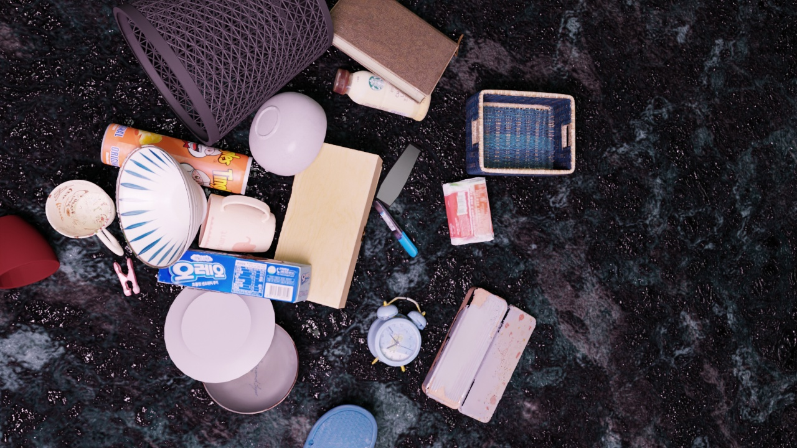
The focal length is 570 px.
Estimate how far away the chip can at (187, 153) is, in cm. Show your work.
Opposite edges: (102, 142), (249, 177)
Physical size across the view ≈ 23.4 cm
Size in pixels = √((249 - 102)² + (177 - 142)²) = 151 px
Depth = focal length × physical size / size in pixels = 570 × 23.4 / 151 = 88.3 cm
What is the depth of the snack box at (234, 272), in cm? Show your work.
Opposite edges: (158, 270), (308, 292)
Physical size across the view ≈ 23.1 cm
Size in pixels = √((308 - 158)² + (292 - 270)²) = 152 px
Depth = focal length × physical size / size in pixels = 570 × 23.1 / 152 = 86.6 cm
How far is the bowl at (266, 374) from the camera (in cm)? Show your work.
Opposite edges: (214, 401), (292, 339)
Physical size across the view ≈ 15.9 cm
Size in pixels = √((292 - 214)² + (401 - 339)²) = 100 px
Depth = focal length × physical size / size in pixels = 570 × 15.9 / 100 = 90.6 cm
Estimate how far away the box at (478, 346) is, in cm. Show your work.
Opposite edges: (504, 299), (451, 408)
Physical size across the view ≈ 22.0 cm
Size in pixels = √((504 - 451)² + (408 - 299)²) = 121 px
Depth = focal length × physical size / size in pixels = 570 × 22.0 / 121 = 103.6 cm
